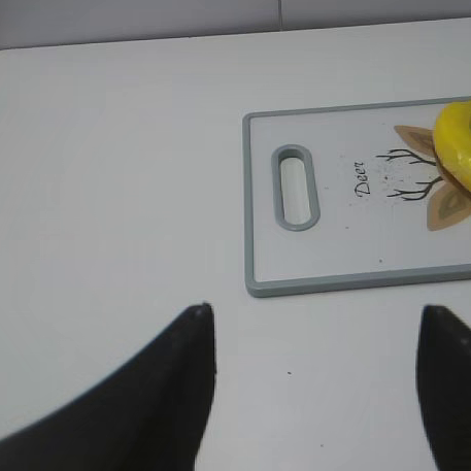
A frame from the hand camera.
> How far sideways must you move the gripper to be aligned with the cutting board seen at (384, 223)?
Right: 64 mm.
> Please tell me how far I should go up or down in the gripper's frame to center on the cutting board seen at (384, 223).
Down: 97 mm.
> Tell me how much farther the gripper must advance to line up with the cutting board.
314 mm.
